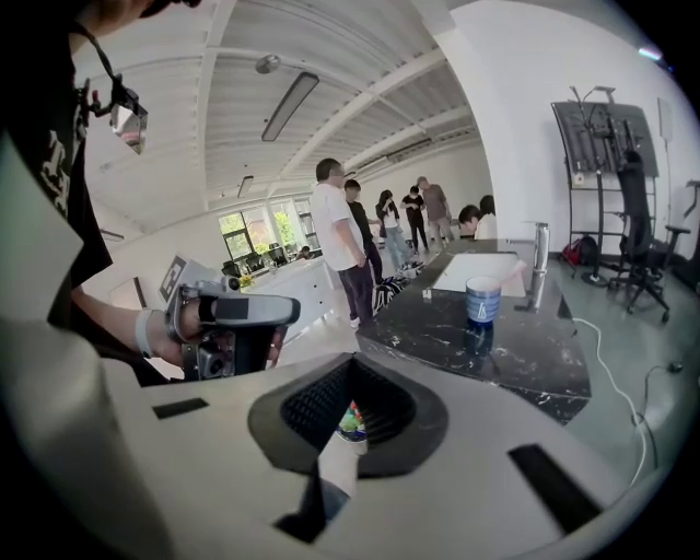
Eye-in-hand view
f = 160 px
Say the depth of the cup located at [482, 299]. No need to be exact.
Answer: 0.3 metres
Distance, the spot at pixel [452, 149] to the cup located at [482, 299]? No need to be exact.
Answer: 5.2 metres
Let me know the depth of the spot at pixel [252, 142]. No need to be exact.
Answer: 2.0 metres
Using depth, how far is the spot at pixel [224, 181] from the spot at pixel [212, 229]? No need to be exact.
Answer: 1.8 metres
The spot at pixel [327, 166] is it farther from camera than the spot at pixel [212, 229]? (yes/no)
Answer: no
Taking the spot at pixel [386, 284] as the reference, how far behind it is the spot at pixel [224, 181] in depth? No need to be exact.
Answer: 1.1 metres
Work out how far the spot at pixel [452, 149] is from the camera's viewpoint. No need to be exact.
Answer: 3.4 metres
So how far away from us is the spot at pixel [373, 130] in this picture? No need to be exact.
Answer: 2.8 metres
